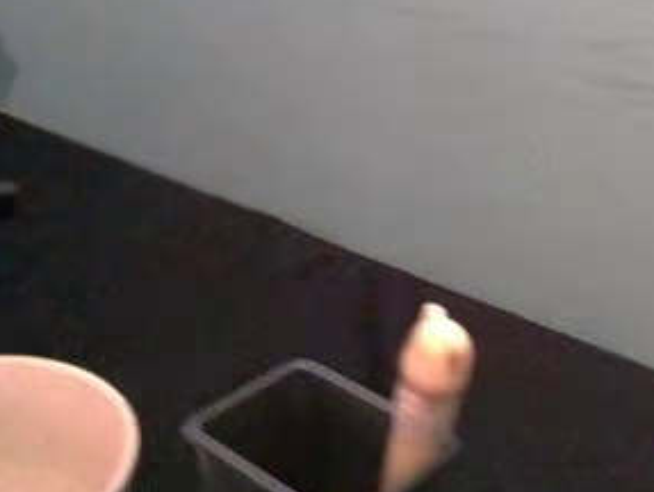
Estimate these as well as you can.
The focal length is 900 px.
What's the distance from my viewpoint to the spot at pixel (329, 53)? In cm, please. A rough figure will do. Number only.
61

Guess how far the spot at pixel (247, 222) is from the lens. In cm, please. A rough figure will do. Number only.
68

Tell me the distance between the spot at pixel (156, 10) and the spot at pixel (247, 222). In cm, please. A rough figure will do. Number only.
19

